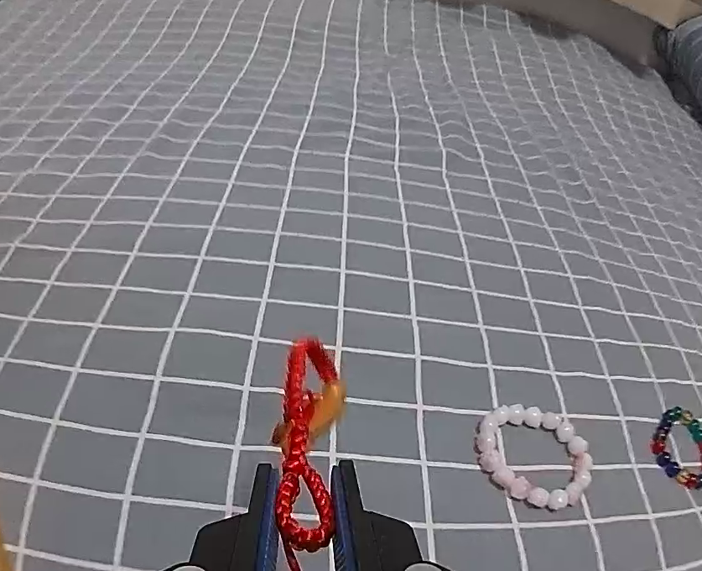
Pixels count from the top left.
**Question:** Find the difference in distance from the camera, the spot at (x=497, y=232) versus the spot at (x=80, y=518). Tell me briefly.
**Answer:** 25.4 cm, approximately.

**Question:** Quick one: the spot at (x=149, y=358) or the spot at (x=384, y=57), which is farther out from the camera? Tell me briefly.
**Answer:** Probably the spot at (x=384, y=57).

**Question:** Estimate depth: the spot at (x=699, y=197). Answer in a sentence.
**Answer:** The depth is 67.2 cm.

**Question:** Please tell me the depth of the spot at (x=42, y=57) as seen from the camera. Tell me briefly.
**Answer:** Roughly 61.3 cm.

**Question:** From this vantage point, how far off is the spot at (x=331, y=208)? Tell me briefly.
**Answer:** Estimated at 42.9 cm.

